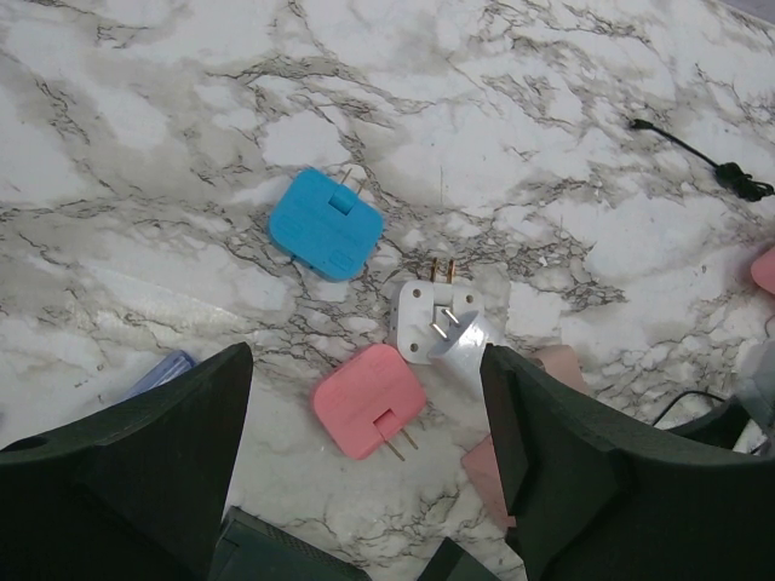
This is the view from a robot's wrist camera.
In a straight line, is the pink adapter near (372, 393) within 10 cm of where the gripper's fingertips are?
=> Nope.
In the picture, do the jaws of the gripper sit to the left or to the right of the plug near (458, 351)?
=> Left.
